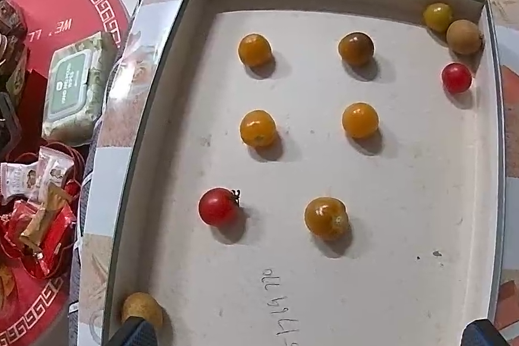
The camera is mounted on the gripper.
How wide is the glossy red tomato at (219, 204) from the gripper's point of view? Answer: approximately 0.022 meters
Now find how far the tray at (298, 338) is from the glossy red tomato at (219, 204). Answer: approximately 0.088 meters
